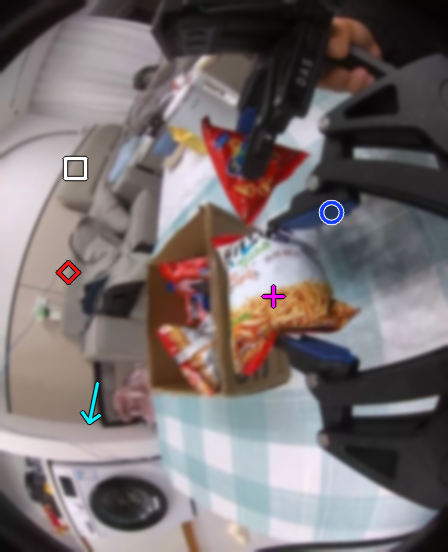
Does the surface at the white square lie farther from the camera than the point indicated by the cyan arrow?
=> Yes.
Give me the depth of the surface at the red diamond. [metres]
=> 1.49
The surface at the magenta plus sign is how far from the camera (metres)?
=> 0.10
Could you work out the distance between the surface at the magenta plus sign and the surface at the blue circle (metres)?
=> 0.05
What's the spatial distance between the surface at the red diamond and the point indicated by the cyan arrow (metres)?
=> 1.29
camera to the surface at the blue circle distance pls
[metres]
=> 0.08
